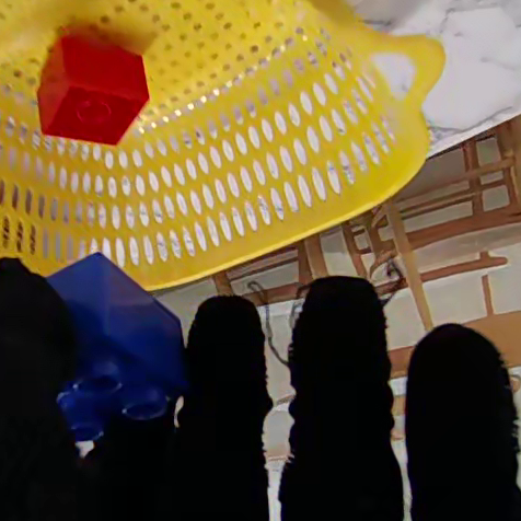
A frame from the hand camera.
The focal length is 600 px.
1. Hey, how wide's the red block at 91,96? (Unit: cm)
3.8 centimeters
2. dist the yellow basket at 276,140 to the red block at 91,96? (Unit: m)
0.081 meters
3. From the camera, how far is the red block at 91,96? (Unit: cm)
21.4 centimeters
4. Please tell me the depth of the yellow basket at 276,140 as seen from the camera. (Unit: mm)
252 millimeters
